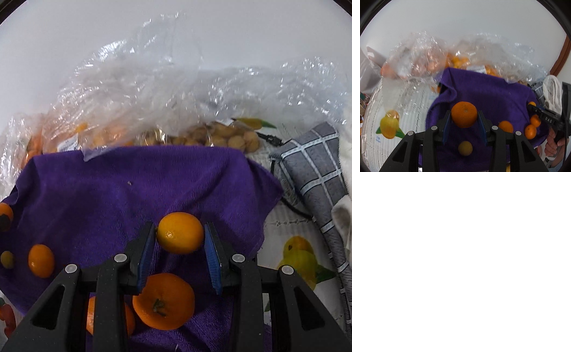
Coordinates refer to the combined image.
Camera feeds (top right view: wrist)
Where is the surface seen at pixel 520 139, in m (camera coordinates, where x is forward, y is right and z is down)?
(0.052, 0.051, 0.044)

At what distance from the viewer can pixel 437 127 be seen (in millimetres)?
76

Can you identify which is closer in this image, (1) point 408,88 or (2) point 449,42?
(1) point 408,88

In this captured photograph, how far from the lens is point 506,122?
0.455 feet

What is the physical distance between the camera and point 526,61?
0.230 metres

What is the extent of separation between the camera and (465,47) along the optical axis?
21.6 centimetres

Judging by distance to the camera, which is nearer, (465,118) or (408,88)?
(465,118)

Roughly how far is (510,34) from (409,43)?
0.329m

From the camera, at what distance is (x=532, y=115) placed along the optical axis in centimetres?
18.6

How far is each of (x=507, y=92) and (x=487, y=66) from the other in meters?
0.107

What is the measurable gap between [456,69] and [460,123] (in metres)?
0.133

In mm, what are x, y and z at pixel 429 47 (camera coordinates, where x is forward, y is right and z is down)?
(168, -86, -110)

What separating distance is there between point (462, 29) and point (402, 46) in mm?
184

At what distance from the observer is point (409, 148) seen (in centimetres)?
4.3

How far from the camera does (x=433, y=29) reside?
193 millimetres

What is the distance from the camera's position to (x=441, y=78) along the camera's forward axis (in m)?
0.165

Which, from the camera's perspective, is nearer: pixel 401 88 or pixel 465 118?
pixel 465 118

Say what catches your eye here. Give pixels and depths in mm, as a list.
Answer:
- small yellowish fruit (465, 148): 100 mm
- rumpled purple terry towel (492, 92): 218 mm
- round deep-orange mandarin (464, 114): 102 mm
